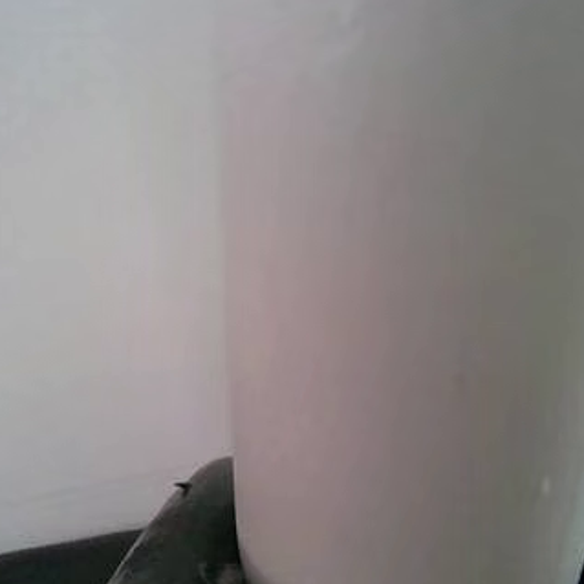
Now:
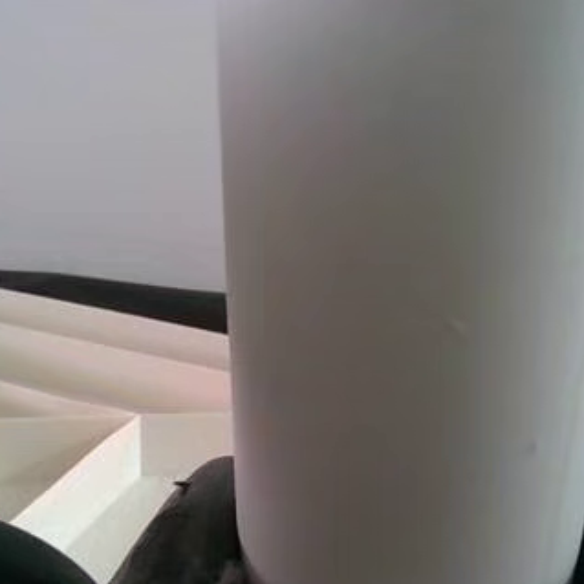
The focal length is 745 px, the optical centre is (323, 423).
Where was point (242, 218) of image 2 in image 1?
moved
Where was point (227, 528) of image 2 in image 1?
on the gripper
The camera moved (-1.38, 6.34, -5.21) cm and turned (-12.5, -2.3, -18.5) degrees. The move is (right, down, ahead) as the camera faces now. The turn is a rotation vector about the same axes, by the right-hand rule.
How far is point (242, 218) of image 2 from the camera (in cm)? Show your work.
Same point in image 1: it moved, so can't triangulate
Depth by eye ≈ 6.1 cm
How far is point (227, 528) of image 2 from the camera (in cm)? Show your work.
Same point in image 1: it moves with the camera, so can't triangulate
Depth by eye ≈ 7.3 cm
